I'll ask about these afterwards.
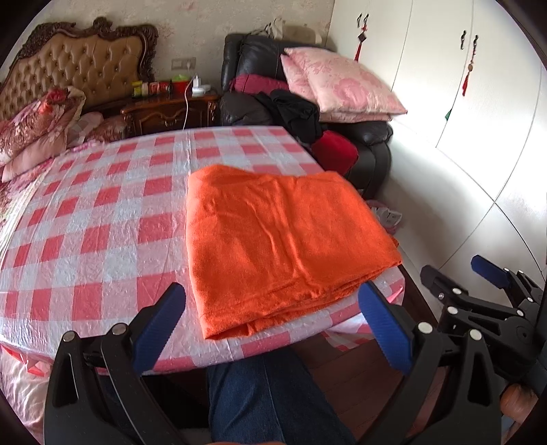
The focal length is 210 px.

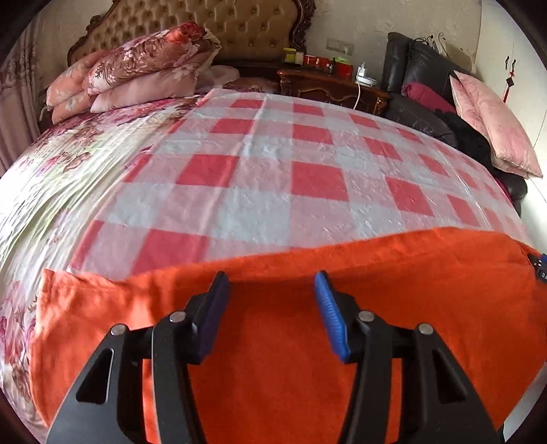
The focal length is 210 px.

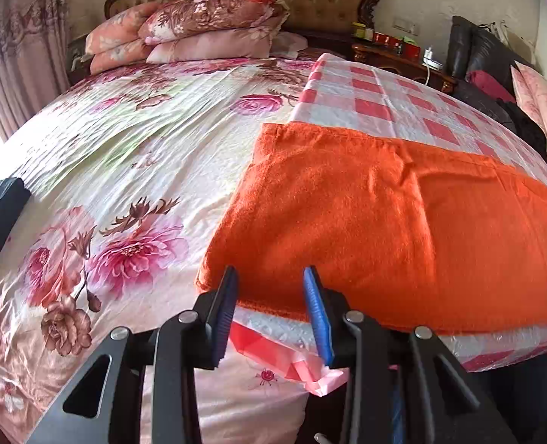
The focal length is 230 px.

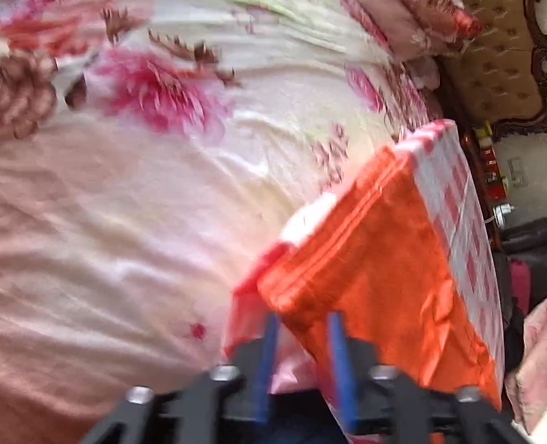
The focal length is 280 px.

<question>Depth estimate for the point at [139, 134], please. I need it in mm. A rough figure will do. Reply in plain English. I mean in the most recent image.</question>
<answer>Looking through the camera, the point at [139, 134] is about 216 mm away.</answer>
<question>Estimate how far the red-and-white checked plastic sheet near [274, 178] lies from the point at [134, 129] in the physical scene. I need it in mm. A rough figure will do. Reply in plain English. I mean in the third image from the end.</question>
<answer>The straight-line distance between the point at [134, 129] and the red-and-white checked plastic sheet near [274, 178] is 632 mm.</answer>
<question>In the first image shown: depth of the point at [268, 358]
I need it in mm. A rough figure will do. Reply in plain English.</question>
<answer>The range from the camera to the point at [268, 358] is 273 mm.</answer>
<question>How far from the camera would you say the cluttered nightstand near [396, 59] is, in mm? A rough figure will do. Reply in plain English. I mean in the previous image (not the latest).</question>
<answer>The distance from the camera to the cluttered nightstand near [396, 59] comes out to 800 mm.</answer>
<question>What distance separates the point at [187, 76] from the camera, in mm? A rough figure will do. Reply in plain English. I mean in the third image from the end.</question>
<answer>The distance from the camera to the point at [187, 76] comes out to 719 mm.</answer>
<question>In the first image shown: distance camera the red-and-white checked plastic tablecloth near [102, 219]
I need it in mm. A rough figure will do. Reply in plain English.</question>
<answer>The depth of the red-and-white checked plastic tablecloth near [102, 219] is 282 mm.</answer>
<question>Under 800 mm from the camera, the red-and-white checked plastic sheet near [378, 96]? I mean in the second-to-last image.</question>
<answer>yes</answer>
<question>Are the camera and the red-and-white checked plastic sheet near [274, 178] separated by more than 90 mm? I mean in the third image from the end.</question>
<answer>yes</answer>
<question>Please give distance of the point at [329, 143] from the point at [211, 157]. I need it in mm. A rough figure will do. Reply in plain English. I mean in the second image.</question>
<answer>The actual distance between the point at [329, 143] and the point at [211, 157] is close to 160 mm.</answer>
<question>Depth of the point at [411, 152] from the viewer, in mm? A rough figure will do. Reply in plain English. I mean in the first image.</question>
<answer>The distance from the camera to the point at [411, 152] comes out to 911 mm.</answer>
